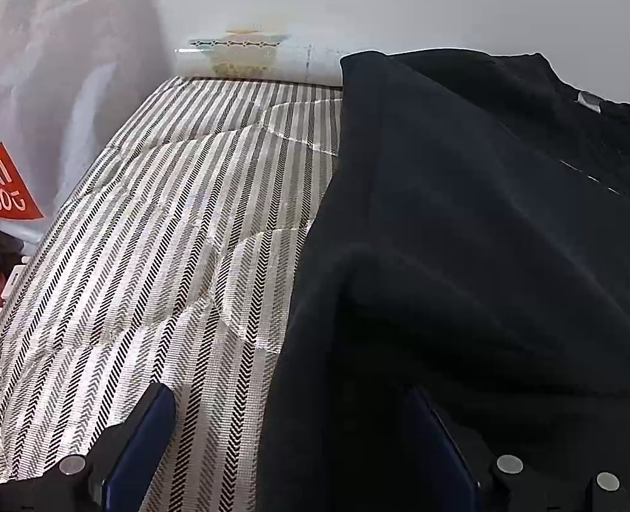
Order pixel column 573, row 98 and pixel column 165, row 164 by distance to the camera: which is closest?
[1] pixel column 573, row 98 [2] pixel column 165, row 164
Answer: [2]
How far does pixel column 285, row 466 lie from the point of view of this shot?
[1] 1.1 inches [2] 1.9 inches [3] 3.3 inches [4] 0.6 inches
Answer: [3]
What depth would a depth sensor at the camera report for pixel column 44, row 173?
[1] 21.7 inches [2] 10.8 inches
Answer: [2]
